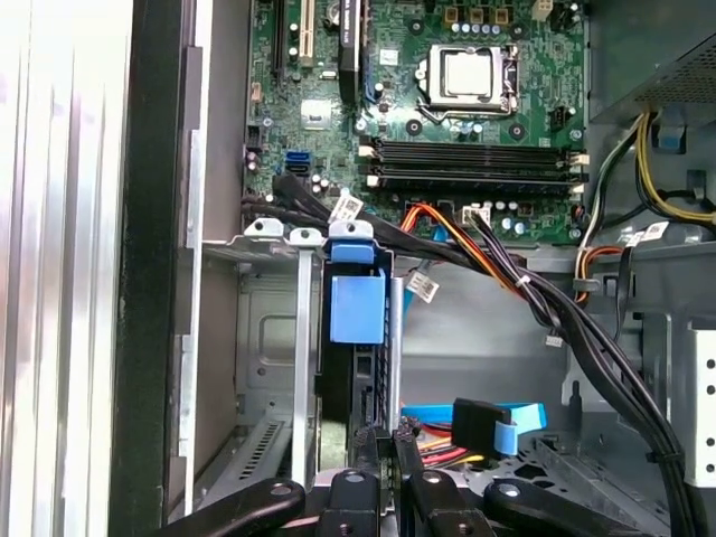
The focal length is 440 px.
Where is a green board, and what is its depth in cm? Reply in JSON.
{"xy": [550, 55], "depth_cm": 32.3}
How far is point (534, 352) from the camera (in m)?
0.333
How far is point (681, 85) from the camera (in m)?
0.269
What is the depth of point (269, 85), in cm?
31.7
